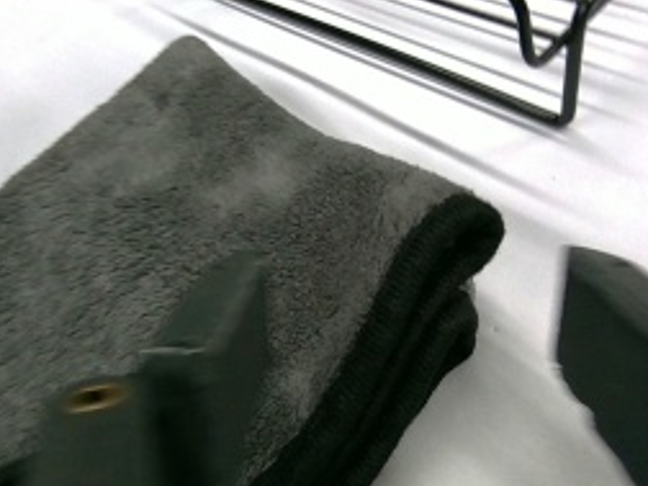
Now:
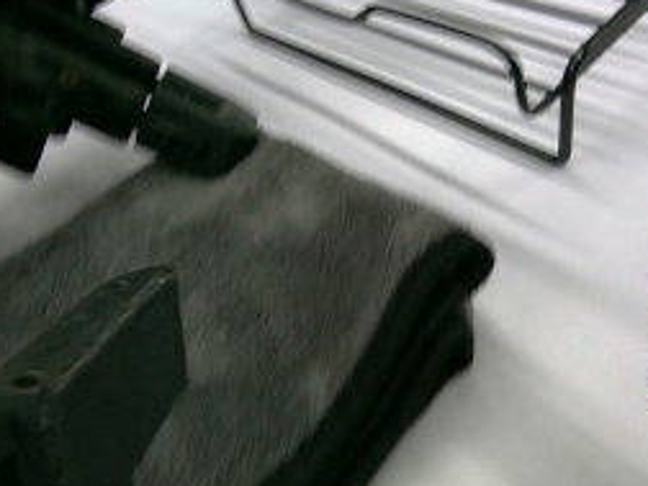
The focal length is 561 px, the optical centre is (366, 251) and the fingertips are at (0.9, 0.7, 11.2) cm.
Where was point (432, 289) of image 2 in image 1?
[432, 263]
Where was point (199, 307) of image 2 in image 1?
[153, 288]
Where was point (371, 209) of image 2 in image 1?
[355, 175]
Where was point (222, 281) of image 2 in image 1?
[183, 259]
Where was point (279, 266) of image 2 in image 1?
[249, 241]
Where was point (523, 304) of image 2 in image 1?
[530, 281]
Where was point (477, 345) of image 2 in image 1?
[480, 330]
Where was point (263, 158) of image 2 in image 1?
[228, 121]
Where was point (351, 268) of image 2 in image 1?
[335, 241]
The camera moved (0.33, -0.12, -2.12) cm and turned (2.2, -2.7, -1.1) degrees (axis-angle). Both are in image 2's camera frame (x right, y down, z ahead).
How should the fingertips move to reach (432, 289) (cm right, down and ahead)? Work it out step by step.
Match in image 1: (432, 263)
Lens distortion: small
With the camera's turn undone = (432, 263) rotated by (-2.2, 2.7, 1.1) degrees = (459, 286)
Disparity in x = 459 - 432 = 27 px
Pixels from centre = 459 - 366 = 93 px
Depth = (focal length · move right - pixels from centre · move ahead) / disparity = (561 · 0.33 - 93 · (-2.12)) / 27 = (185.13 - (-197.16)) / 27 = 382.29 / 27 = 14.2 cm
Right of the camera = (x - centre x) · depth / focal length = (432 - 366) · 14.2 / 561 = 1.7 cm
Down from the camera = (y - centre y) · depth / focal length = (289 - 251) · 14.2 / 561 = 1.0 cm
From the fingertips = (right, down, depth) - fingertips = (1.7, 1.0, 14.2) - (0.9, 0.7, 11.2) = (0.8, 0.3, 3.0) cm
Would closing now pinch that exact spot? no
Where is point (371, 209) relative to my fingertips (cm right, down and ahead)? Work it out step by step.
Match in image 1: (355, 175)
Lens distortion: small
With the camera's turn undone = (355, 175) rotated by (-2.2, 2.7, 1.1) degrees = (383, 197)
Disparity in x = 383 - 371 = 12 px
Pixels from centre = 383 - 366 = 17 px
Depth = (focal length · move right - pixels from centre · move ahead) / disparity = (561 · 0.33 - 17 · (-2.12)) / 12 = (185.13 - (-36.04)) / 12 = 221.17 / 12 = 18.4 cm
Right of the camera = (x - centre x) · depth / focal length = (371 - 366) · 18.4 / 561 = 0.2 cm
Down from the camera = (y - centre y) · depth / focal length = (209 - 251) · 18.4 / 561 = -1.4 cm
From the fingertips = (right, down, depth) - fingertips = (0.2, -1.4, 18.4) - (0.9, 0.7, 11.2) = (-0.7, -2.1, 7.2) cm
Would closing now pinch that exact spot? no
